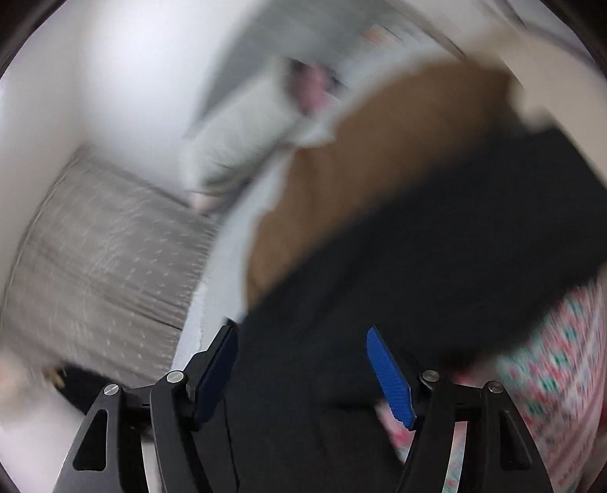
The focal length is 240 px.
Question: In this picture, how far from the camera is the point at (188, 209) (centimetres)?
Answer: The camera is 245.4 cm from the point at (188, 209).

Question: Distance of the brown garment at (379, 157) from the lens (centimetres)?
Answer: The depth is 25.2 cm.

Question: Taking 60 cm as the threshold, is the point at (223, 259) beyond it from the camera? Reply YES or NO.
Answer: YES

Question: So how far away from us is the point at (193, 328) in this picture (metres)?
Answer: Approximately 0.976 m.

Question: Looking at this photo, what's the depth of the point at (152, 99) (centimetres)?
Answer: Around 146.8 cm.

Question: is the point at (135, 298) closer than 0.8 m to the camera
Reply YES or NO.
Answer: NO

